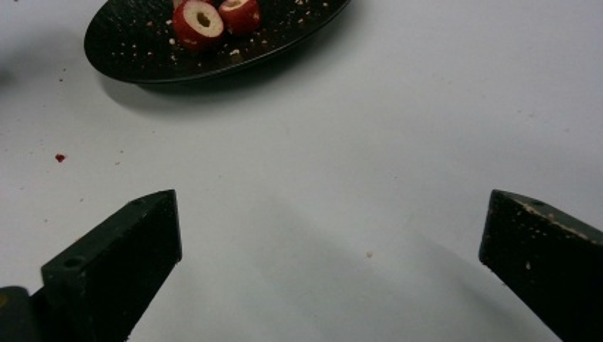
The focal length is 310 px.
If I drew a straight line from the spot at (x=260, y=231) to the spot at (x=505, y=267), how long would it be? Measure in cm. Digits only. 8.8
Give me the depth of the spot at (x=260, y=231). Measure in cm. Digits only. 13.3
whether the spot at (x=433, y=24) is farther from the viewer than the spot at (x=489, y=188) Yes
